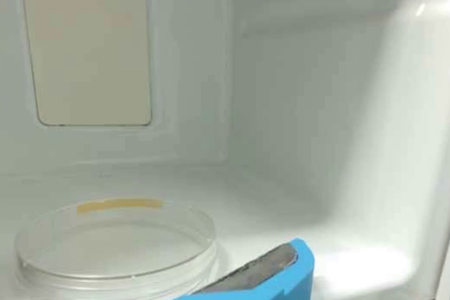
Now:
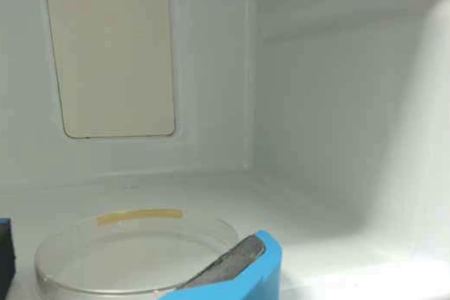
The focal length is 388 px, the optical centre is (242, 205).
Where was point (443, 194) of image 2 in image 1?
[399, 189]
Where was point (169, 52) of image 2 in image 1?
[147, 43]
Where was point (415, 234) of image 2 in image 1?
[374, 226]
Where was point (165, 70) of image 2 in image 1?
[142, 61]
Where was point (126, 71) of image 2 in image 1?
[103, 60]
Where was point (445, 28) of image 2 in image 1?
[405, 35]
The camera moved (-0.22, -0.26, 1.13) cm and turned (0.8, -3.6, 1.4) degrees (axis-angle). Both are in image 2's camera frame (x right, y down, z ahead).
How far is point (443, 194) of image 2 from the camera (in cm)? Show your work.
Same point in image 1: (399, 189)
Lens distortion: small
Corrected for the turn = (399, 189) rotated by (-0.8, 3.6, -1.4) degrees = (428, 190)
Parallax in x = 428 − 443 = -15 px
Pixels from centre = 428 − 242 = 186 px
Depth = (focal length × move right − pixels from centre × move ahead) ÷ parallax = (388 × (-0.22) − 186 × 1.13) ÷ (-15) = (-85.36 − 210.18) ÷ (-15) = -295.54 ÷ (-15) = 19.7 cm
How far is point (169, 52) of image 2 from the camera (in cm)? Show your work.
Same point in image 1: (147, 43)
Lens distortion: small
Corrected for the turn = (147, 43) rotated by (-0.8, 3.6, -1.4) degrees = (169, 53)
Parallax in y = 53 − 52 = 1 px, too small to triangulate
Depth by eye ≈ 36.3 cm
